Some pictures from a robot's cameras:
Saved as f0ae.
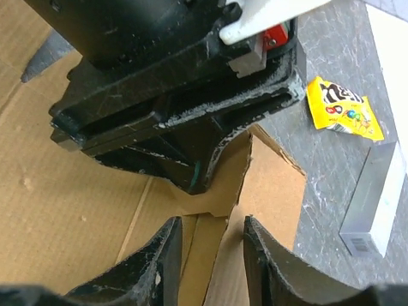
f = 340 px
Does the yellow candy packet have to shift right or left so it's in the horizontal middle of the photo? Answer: left
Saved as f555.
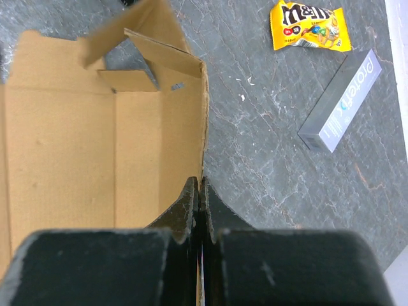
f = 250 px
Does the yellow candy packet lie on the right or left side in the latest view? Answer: right
